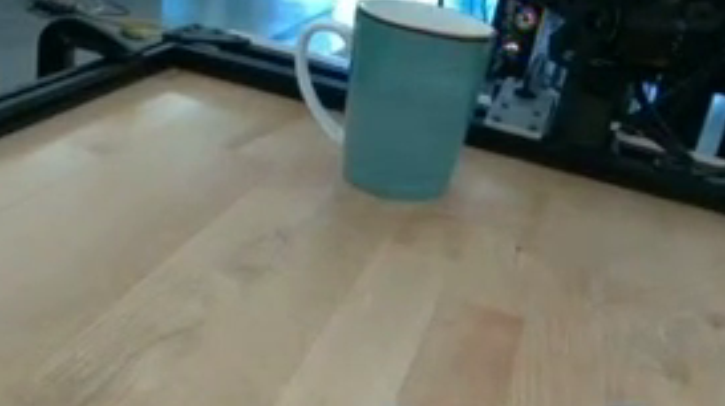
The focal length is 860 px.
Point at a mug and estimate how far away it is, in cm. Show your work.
Location: (420, 43)
Endpoints: (354, 183), (409, 0)
Size in pixels = √((409 − 354)² + (183 − 0)²) = 191 px
Actual size ≈ 12.7 cm
Distance from the camera = focal length × actual size / size in pixels = 860 × 12.7 / 191 = 57.2 cm
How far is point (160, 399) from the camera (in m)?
0.348
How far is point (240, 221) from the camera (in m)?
0.513
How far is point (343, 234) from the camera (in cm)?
52.8
